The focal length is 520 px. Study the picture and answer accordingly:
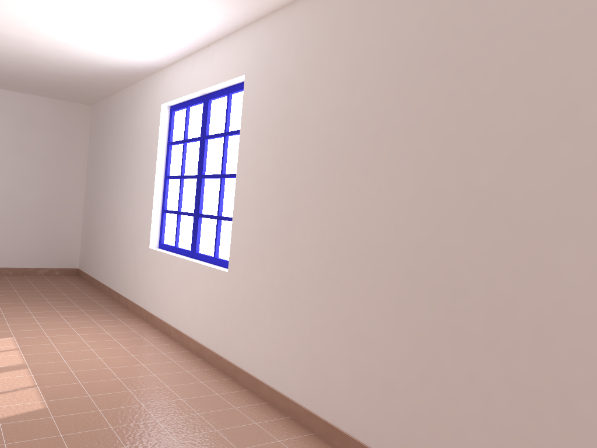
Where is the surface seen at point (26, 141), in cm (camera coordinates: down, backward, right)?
(-114, -713, -375)

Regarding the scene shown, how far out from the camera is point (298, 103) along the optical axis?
3.14m

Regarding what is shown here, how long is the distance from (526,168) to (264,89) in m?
2.04

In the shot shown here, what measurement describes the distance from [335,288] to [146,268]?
9.88ft

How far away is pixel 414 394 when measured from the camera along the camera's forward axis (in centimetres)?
225

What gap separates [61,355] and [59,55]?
2.91 meters

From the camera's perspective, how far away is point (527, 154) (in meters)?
1.89

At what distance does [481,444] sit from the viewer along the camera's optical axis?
1.97m

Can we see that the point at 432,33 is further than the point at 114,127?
No

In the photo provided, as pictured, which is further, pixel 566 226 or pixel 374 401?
pixel 374 401

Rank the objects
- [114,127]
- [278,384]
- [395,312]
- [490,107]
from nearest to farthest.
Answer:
1. [490,107]
2. [395,312]
3. [278,384]
4. [114,127]

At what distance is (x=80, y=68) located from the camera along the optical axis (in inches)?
214

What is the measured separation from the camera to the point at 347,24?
2.80 metres

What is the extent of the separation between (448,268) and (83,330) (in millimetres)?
3518

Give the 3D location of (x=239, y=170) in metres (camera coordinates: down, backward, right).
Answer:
(-0.39, -3.71, -0.42)

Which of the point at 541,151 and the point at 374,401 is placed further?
the point at 374,401

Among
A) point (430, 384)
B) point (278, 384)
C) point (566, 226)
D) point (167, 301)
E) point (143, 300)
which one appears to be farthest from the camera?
point (143, 300)

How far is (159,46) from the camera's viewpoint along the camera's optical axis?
175 inches

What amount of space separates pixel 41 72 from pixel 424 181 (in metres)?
5.08

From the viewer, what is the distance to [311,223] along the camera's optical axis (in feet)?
9.68

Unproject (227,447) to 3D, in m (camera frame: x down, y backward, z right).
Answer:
(1.10, -2.53, -0.35)

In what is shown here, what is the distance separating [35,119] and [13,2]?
3.87 metres

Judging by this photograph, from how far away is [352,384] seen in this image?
2584 mm
